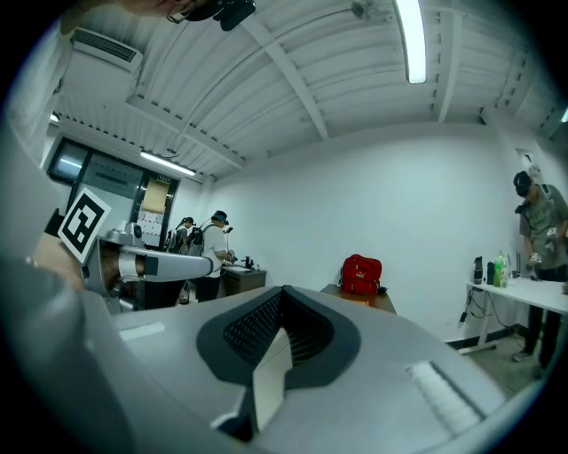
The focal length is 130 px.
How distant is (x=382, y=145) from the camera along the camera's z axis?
126.7cm

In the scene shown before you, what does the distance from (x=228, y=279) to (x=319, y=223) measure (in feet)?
4.387

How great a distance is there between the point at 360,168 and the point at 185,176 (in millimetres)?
3878

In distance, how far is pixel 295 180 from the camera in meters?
1.859

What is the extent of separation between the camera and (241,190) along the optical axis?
2.490 meters

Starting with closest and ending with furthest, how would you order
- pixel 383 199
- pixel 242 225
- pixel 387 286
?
pixel 387 286 → pixel 383 199 → pixel 242 225

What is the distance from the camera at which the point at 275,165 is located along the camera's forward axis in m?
2.132

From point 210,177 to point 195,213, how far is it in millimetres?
1026

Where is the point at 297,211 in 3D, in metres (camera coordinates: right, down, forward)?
(0.170, -0.170, 1.743)

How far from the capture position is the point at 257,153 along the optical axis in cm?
238.3

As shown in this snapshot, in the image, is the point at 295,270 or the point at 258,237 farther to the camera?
the point at 258,237

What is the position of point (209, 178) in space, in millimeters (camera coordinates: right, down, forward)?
(-2024, -1224, 3211)

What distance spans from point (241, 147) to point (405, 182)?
8.334 feet

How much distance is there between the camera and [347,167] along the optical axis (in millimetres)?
1480

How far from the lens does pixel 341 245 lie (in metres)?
1.376

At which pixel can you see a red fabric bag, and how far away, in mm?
[360, 272], 1052 mm

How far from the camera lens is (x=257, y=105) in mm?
1380

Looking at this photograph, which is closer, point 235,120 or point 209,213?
point 235,120
